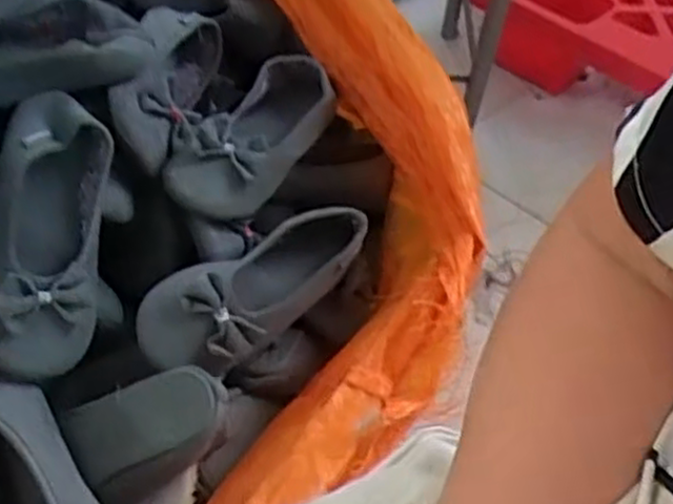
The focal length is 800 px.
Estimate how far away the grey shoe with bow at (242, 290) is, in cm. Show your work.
Endpoints: (137, 342), (366, 232)
Real size ≈ 22.0 cm
Apparent size = √((366 - 137)² + (342 - 232)²) = 254 px
Distance = focal length · real size / apparent size = 800 · 22.0 / 254 = 69.3 cm
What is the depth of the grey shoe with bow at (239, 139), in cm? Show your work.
Endpoints: (183, 208), (324, 69)
Real size ≈ 19.1 cm
Apparent size = √((324 - 183)² + (208 - 69)²) = 198 px
Distance = focal length · real size / apparent size = 800 · 19.1 / 198 = 77.2 cm
